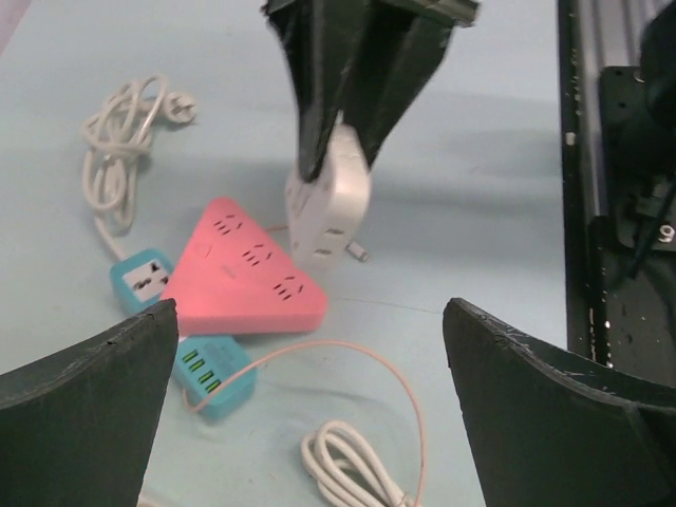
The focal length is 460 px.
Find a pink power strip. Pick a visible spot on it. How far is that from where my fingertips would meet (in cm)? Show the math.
Where the fingertips would meet: pixel (308, 312), depth: about 14.9 cm
Pink power strip: pixel (240, 290), depth: about 37.1 cm
Forward = object depth - fingertip depth = 37.1 - 14.9 = 22.2 cm
Right of the fingertips: about -5.8 cm
Down from the fingertips: about 1.1 cm
Total distance = sqrt(forward^2 + right^2 + down^2) = sqrt(22.2^2 + (-5.8)^2 + 1.1^2) = 23.0 cm
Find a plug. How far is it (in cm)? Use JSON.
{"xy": [327, 203], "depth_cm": 19.0}
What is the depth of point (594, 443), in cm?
6.9
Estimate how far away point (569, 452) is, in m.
0.076
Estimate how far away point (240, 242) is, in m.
0.400
